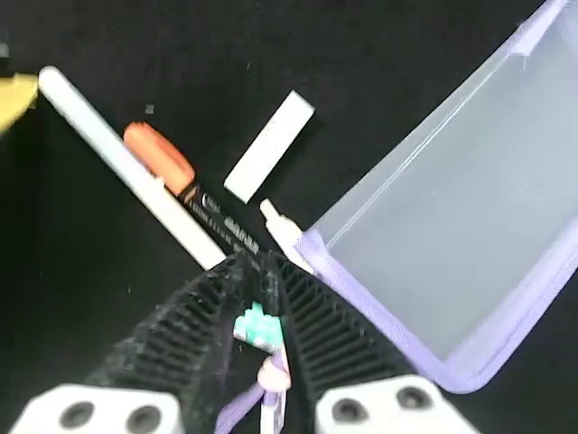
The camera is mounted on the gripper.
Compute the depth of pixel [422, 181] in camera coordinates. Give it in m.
0.244m
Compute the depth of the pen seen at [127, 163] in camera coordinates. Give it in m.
0.220m
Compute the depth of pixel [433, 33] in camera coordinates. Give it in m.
0.245m
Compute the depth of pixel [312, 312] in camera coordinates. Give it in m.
0.104m
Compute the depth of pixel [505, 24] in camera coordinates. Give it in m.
0.250m
